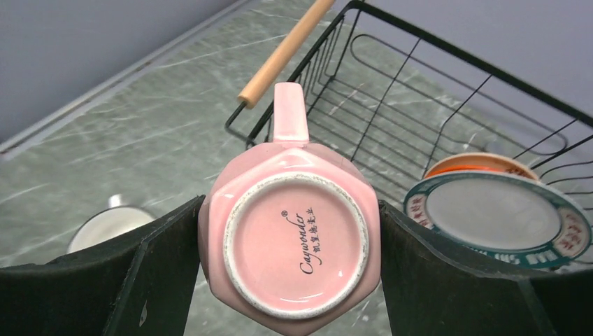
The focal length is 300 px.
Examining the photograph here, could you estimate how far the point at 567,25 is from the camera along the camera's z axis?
42.7cm

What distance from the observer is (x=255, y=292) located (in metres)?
0.098

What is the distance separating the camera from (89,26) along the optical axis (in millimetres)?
450

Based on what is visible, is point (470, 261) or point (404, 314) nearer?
point (470, 261)

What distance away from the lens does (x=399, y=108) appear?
56.7cm

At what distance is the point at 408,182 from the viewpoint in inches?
19.80

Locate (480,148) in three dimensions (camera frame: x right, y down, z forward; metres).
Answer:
(0.330, -0.033, 0.557)

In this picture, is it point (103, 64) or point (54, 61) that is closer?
point (54, 61)

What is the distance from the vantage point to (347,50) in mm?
609

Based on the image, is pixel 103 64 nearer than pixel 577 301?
No

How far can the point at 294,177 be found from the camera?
101 mm

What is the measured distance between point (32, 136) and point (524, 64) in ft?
2.557

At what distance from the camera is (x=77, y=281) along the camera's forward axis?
0.206 feet

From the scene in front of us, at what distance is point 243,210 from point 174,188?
378mm

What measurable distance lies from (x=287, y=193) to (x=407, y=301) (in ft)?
0.174

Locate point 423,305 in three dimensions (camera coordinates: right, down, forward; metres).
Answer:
(0.034, 0.039, 0.085)

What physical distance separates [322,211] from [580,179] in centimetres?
68.3
